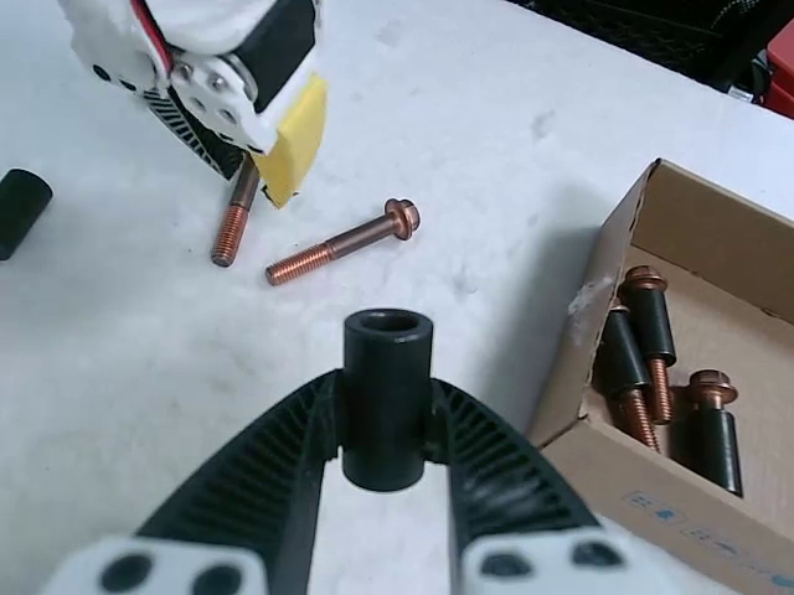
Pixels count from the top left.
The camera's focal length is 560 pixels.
longest side of the black sleeve located at 387,348: 4.3 cm
the spare sleeve located at 19,211/the black sleeve located at 387,348 farther from lens: The spare sleeve
the black sleeve located at 387,348 breadth: 2.0 cm
